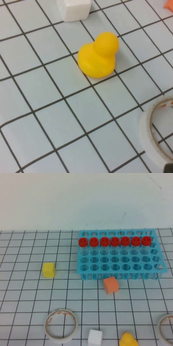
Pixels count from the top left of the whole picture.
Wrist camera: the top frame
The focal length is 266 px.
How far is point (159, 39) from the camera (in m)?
0.389
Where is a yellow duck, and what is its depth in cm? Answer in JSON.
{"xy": [99, 54], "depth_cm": 30.9}
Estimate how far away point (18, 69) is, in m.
0.307
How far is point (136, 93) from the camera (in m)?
0.337
